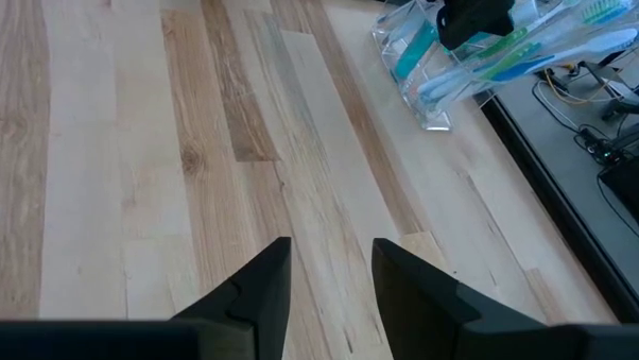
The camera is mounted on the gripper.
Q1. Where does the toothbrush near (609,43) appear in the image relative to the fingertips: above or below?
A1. above

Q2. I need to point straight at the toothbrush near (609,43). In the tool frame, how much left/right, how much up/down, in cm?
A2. 26.0 to the right, 7.3 up

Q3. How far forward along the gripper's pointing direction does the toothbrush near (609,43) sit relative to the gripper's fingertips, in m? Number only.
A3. 0.231

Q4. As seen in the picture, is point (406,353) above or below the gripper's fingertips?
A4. below

